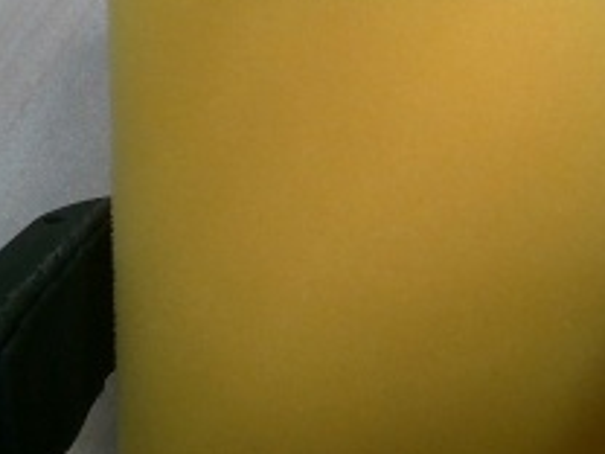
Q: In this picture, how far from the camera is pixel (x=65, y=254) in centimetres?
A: I'd estimate 7.8 cm.
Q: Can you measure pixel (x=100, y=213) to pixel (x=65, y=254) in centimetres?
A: Straight line: 1.3 cm.
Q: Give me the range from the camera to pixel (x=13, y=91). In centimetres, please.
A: Approximately 10.5 cm.
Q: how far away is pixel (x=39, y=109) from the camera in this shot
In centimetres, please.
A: 10.5 cm or so.
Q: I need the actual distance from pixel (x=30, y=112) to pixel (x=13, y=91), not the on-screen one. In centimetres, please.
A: Roughly 0.5 cm.
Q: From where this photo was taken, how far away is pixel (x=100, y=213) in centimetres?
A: It's 9.0 cm away.
